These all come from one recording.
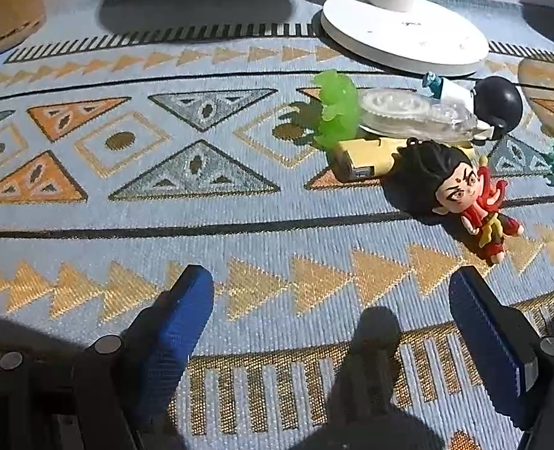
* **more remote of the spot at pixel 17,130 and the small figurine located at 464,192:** The spot at pixel 17,130
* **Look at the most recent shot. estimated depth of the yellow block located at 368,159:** 6.9 inches
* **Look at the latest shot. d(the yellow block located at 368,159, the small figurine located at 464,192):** 2.0 inches
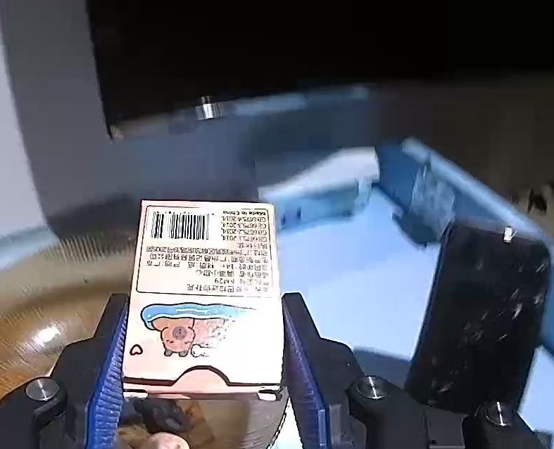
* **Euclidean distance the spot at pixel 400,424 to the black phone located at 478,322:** 7.3 inches
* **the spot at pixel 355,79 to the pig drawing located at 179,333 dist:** 13.6 inches
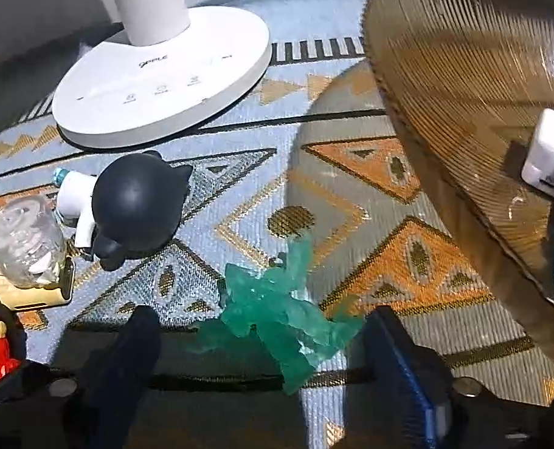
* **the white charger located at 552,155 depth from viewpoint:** 4.9 inches
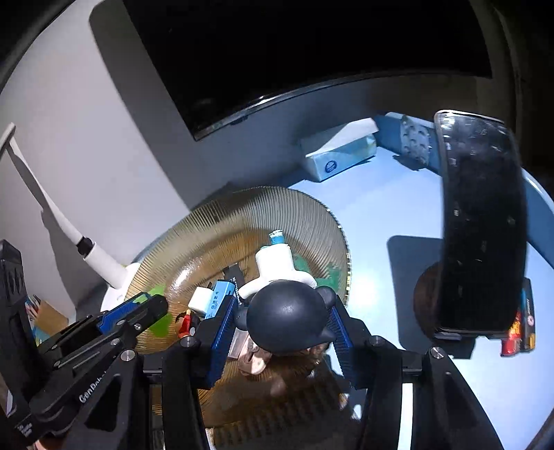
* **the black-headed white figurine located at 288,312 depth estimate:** 3.7 inches
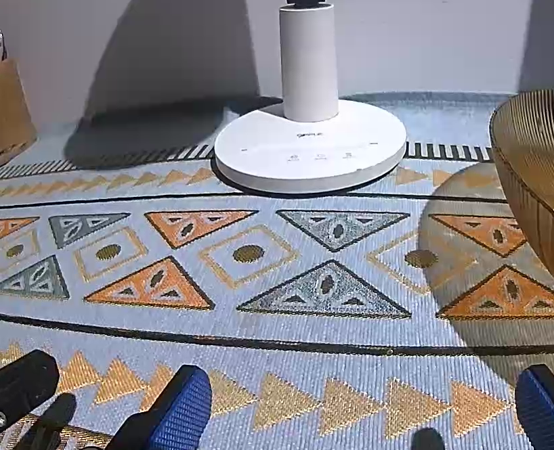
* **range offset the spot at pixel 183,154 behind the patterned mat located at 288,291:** 6.0 inches
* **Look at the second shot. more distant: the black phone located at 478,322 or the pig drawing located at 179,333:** The black phone
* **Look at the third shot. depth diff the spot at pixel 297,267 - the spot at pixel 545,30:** -1.4 inches
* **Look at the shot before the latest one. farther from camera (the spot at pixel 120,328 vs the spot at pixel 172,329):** The spot at pixel 172,329
